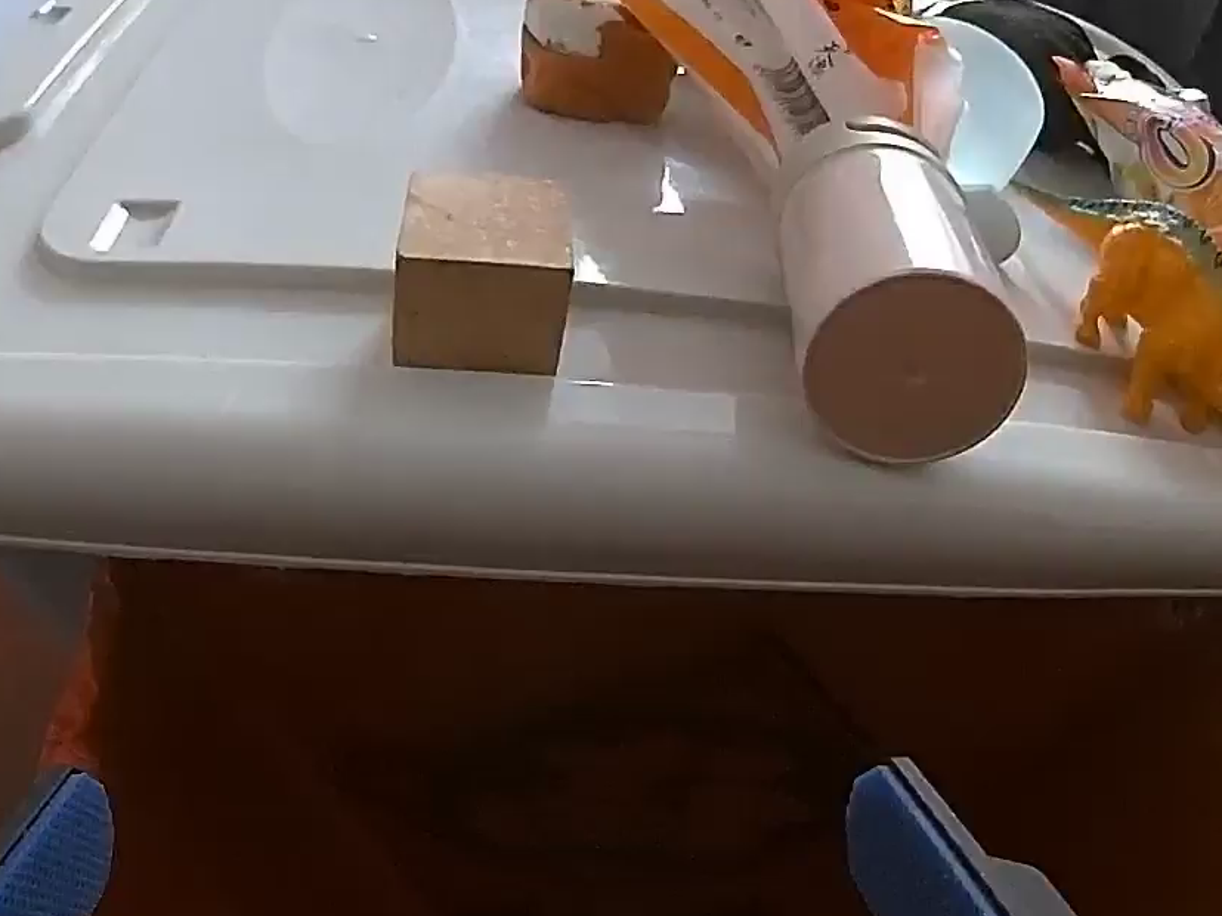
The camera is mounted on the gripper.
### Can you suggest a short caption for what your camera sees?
A wooden block, a white cylindrical container and toy animals sit on a pale plastic surface.

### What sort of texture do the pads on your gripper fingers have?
A fine, ridged texture

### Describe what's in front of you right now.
I see a pale plastic surface holding a wooden cube, a white cylinder lying on its side, an orange toy animal and some colourful packaging, with two blue gripper fingers below.

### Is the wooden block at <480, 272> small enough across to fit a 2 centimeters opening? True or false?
false

